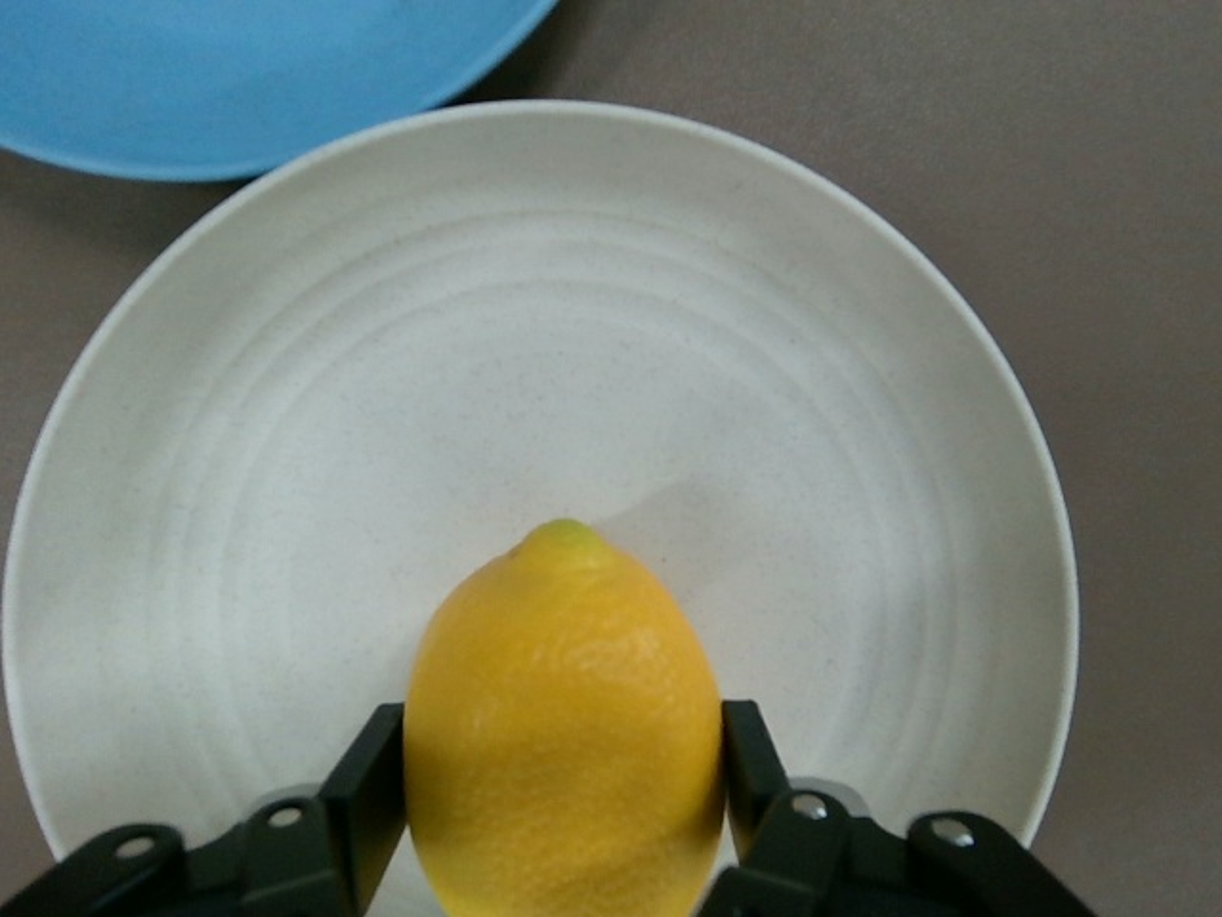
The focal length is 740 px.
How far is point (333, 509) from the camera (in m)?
0.171
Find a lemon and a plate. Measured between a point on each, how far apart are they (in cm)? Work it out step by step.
Lemon: pixel (566, 707), depth ≈ 12.4 cm
Plate: pixel (575, 323), depth ≈ 17.1 cm
Offset across the image ≈ 7.3 cm
Depth offset = 17.1 - 12.4 = 4.7 cm
Straight-line distance = √(offset across the image² + depth offset²) = √(7.3² + 4.7²) = 8.7 cm
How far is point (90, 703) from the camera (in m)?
0.150
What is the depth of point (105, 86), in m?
0.157
